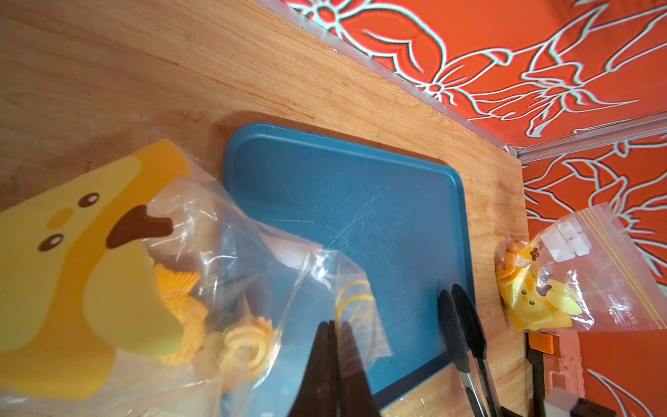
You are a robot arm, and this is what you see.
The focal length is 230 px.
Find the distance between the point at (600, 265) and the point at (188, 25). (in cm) about 64.6 cm
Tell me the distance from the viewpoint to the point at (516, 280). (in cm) about 44.6 cm
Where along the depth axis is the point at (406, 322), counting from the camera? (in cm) about 29.4 cm
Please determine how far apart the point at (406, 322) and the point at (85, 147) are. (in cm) about 33.6 cm
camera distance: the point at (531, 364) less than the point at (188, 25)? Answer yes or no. no
